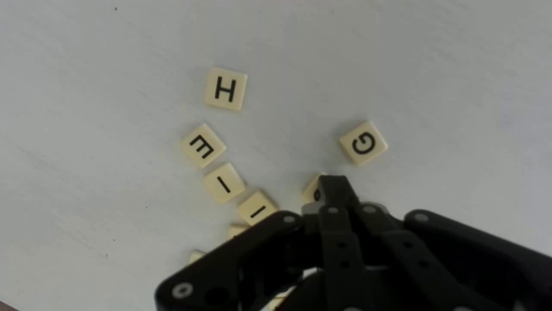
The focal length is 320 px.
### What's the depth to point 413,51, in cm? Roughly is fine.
Its depth is about 15 centimeters.

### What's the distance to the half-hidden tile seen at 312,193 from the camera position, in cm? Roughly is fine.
Close to 18 centimeters.

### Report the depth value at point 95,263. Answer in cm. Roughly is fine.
Its depth is about 20 centimeters.

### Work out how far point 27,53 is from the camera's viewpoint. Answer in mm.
Maybe 162 millimeters.

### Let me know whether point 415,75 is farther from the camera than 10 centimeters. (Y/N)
Y

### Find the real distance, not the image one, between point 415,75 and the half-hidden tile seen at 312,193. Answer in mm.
Best guess: 80 millimeters.

